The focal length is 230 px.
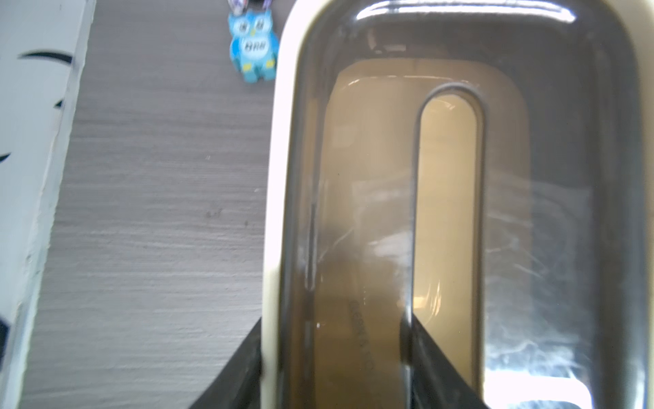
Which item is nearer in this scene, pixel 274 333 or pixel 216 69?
pixel 274 333

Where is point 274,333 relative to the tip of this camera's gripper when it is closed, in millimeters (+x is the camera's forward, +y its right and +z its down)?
(-25, -18, -11)

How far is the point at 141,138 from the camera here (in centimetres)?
25.4

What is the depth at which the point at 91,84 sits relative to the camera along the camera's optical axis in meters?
0.262

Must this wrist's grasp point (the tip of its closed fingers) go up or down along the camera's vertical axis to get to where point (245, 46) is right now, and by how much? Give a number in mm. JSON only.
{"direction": "up", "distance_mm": 212}

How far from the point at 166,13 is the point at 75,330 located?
13.49 inches

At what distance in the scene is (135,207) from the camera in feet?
0.788

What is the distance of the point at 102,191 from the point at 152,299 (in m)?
0.119

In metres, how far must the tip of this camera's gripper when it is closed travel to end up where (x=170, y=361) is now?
0.221

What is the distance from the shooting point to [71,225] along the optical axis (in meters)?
0.232

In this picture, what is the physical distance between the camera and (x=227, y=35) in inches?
11.32

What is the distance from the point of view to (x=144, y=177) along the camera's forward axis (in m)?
0.247

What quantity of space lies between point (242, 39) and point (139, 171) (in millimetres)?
180

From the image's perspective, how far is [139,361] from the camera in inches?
8.50

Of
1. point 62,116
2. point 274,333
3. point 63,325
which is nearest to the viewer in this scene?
point 274,333

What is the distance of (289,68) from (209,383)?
27.2 centimetres

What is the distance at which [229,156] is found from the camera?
0.258 metres

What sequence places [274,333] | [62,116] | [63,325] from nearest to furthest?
[274,333] < [63,325] < [62,116]

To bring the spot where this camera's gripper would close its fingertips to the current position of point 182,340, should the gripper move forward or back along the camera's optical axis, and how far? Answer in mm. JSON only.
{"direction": "forward", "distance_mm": 127}

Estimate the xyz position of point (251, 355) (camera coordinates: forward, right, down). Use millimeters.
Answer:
(74, -27, 48)

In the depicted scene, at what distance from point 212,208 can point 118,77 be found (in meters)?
0.187

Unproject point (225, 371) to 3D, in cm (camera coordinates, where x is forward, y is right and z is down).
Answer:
(6.8, -3.2, 4.9)

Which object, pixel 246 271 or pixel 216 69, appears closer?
pixel 246 271

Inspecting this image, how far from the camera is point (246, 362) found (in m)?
0.071

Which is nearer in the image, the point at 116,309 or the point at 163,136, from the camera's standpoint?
the point at 116,309

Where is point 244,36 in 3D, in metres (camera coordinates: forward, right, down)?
(0.265, -0.104, -0.174)

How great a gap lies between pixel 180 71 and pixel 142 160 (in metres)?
0.109
